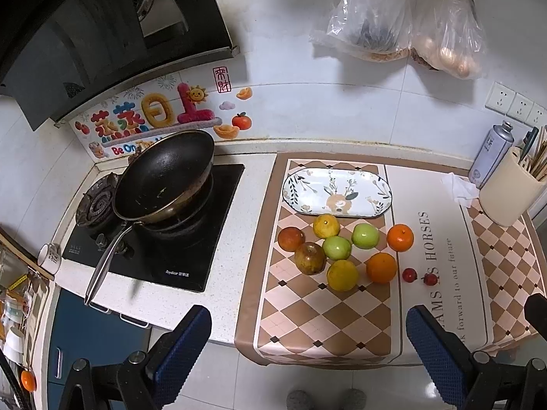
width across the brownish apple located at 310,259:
6.3 cm.
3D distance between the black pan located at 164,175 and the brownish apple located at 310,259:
49.4 cm.
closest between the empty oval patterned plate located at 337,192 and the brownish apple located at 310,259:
The brownish apple.
